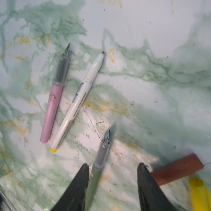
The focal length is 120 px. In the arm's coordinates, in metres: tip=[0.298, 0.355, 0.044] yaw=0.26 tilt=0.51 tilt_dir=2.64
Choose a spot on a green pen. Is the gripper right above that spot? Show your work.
Green pen: pixel (102, 155)
Where the gripper would land: (121, 151)
Offset right in the image ≈ -0.021 m
Offset up in the image ≈ -0.007 m
Image right, in the arm's axes = (cos(yaw), sin(yaw)) = (cos(0.26), sin(0.26)) = (0.966, 0.257)
Image up, in the arm's axes = (-sin(yaw), cos(yaw)) = (-0.257, 0.966)
Move = offset right × image right + offset up × image up = -0.021 × (0.966, 0.257) + (-0.007) × (-0.257, 0.966) = (-0.018, -0.012) m
New position = tip + move = (0.298, 0.355) + (-0.018, -0.012) = (0.280, 0.343) m
Distance to move = √((-0.018)² + (-0.012)²) = 0.022 m
Lined up (within 0.02 m)? 0.022 ≥ 0.02, so no
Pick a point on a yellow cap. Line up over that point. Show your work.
Yellow cap: pixel (199, 193)
Where the gripper would land: (121, 151)
Offset right in the image ≈ 0.065 m
Offset up in the image ≈ -0.015 m
Image right, in the arm's axes = (cos(yaw), sin(yaw)) = (cos(0.26), sin(0.26)) = (0.966, 0.257)
Image up, in the arm's axes = (-sin(yaw), cos(yaw)) = (-0.257, 0.966)
Move = offset right × image right + offset up × image up = 0.065 × (0.966, 0.257) + (-0.015) × (-0.257, 0.966) = (0.067, 0.002) m
New position = tip + move = (0.298, 0.355) + (0.067, 0.002) = (0.365, 0.357) m
Distance to move = √(0.067² + 0.002²) = 0.067 m
Lined up before the move (within 0.02 m)? 0.067 ≥ 0.02, so no
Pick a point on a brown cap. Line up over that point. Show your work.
Brown cap: pixel (177, 170)
Where the gripper would land: (121, 151)
Offset right in the image ≈ 0.049 m
Offset up in the image ≈ -0.004 m
Image right, in the arm's axes = (cos(yaw), sin(yaw)) = (cos(0.26), sin(0.26)) = (0.966, 0.257)
Image up, in the arm's axes = (-sin(yaw), cos(yaw)) = (-0.257, 0.966)
Move = offset right × image right + offset up × image up = 0.049 × (0.966, 0.257) + (-0.004) × (-0.257, 0.966) = (0.048, 0.009) m
New position = tip + move = (0.298, 0.355) + (0.048, 0.009) = (0.346, 0.364) m
Distance to move = √(0.048² + 0.009²) = 0.049 m
Lined up before the move (within 0.02 m)? 0.049 ≥ 0.02, so no
